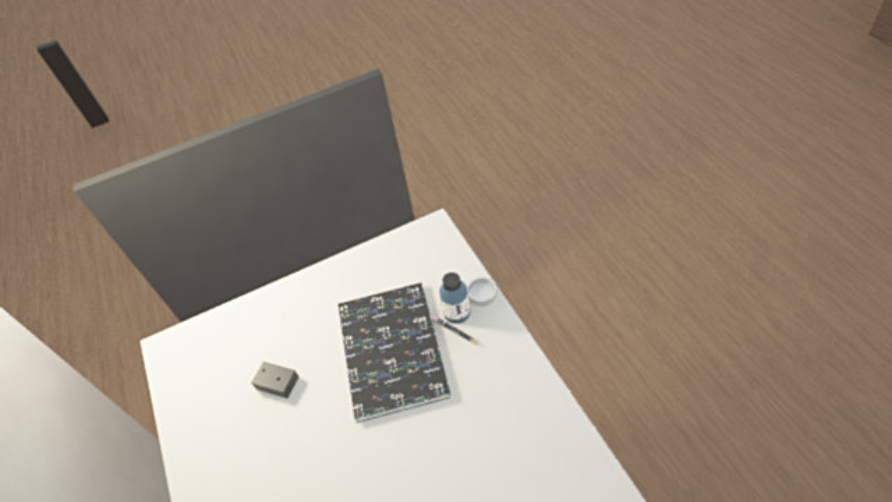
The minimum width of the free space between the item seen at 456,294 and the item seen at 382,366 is 2.2 centimeters.
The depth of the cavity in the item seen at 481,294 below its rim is 1.4 centimeters.
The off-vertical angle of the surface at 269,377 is 89 degrees.
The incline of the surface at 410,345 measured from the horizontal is 0 degrees.
